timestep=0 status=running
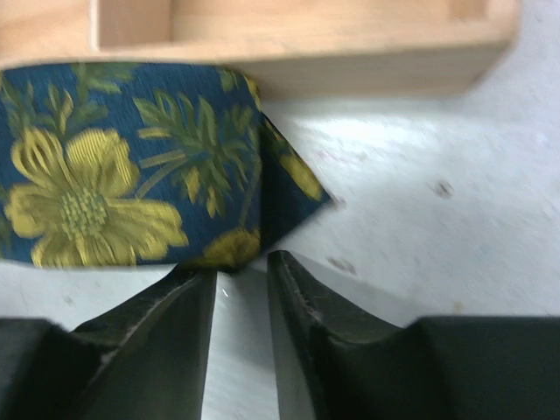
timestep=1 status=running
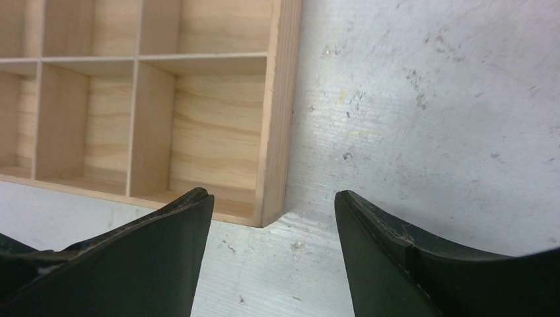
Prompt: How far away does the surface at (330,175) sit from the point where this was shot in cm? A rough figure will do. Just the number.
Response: 22

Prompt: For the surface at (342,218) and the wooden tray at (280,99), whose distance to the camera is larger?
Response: wooden tray at (280,99)

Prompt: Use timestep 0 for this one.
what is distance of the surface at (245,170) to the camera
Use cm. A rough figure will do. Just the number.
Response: 11

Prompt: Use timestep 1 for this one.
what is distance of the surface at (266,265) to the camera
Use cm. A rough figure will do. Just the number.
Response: 24

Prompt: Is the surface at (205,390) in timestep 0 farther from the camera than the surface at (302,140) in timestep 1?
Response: no

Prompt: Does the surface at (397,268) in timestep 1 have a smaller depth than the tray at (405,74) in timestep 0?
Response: yes

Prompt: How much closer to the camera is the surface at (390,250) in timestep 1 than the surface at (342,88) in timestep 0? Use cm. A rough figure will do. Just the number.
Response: 5

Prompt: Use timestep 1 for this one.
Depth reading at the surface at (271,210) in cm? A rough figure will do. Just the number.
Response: 20

